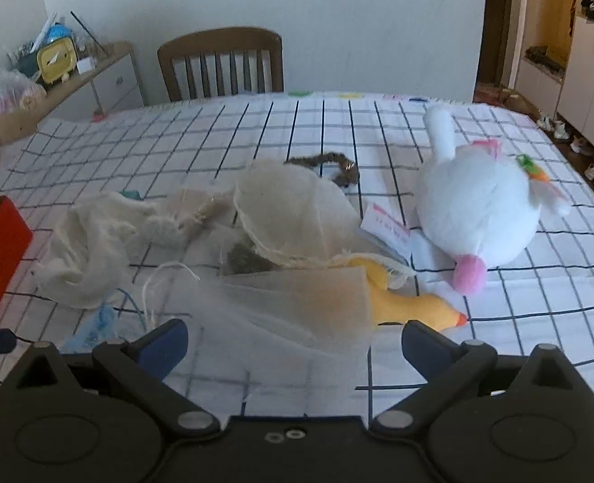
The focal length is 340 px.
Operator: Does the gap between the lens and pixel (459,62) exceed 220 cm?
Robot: no
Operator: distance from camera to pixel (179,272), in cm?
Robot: ~26.7 cm
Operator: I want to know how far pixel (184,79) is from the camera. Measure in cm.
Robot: ~106.4 cm
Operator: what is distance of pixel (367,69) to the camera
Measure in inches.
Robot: ~42.5 in
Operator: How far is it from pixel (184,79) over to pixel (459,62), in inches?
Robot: ~39.6 in
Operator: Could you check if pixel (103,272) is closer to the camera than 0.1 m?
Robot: no
